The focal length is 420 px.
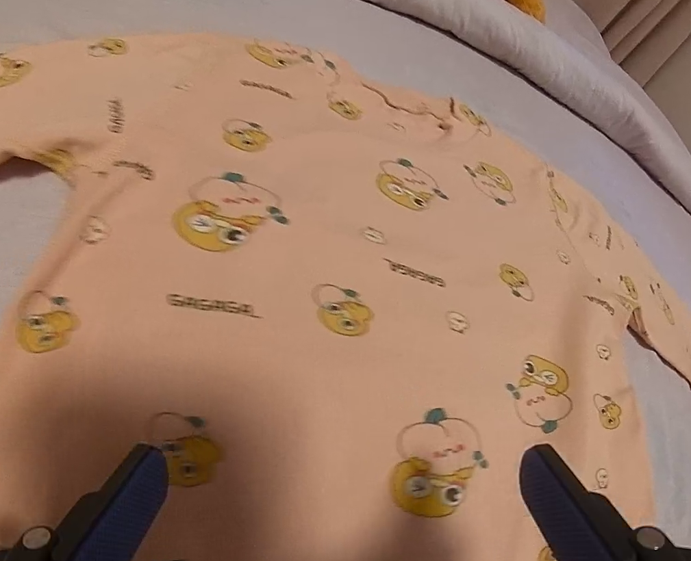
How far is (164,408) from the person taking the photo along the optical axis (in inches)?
5.02

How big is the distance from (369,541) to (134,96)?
0.242 meters

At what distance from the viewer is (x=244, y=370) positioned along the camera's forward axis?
148 millimetres

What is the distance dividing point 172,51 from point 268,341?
8.32 inches

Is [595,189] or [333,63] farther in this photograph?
[595,189]

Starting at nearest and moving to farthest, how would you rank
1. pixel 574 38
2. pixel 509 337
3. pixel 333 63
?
1. pixel 509 337
2. pixel 333 63
3. pixel 574 38

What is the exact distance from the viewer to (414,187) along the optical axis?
0.243 m

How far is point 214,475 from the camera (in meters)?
0.122

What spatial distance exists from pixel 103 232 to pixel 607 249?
0.373 m

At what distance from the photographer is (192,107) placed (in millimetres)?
207

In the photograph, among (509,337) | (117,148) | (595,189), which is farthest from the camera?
(595,189)

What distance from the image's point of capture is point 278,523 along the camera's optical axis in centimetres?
12.2

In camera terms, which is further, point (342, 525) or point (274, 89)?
point (274, 89)

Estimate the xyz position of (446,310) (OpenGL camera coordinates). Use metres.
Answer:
(0.050, -0.014, -0.205)

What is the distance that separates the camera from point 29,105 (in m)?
0.172

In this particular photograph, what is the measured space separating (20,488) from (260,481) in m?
0.083

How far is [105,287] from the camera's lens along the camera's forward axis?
14.1 cm

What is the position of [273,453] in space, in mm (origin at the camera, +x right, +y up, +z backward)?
(-25, -59, -135)

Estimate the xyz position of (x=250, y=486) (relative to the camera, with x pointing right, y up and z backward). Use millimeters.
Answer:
(-32, -67, -125)

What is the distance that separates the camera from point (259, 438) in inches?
5.37

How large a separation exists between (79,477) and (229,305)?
0.085 m

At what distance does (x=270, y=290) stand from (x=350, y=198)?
0.233ft

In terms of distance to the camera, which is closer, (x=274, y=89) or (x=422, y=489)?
(x=422, y=489)
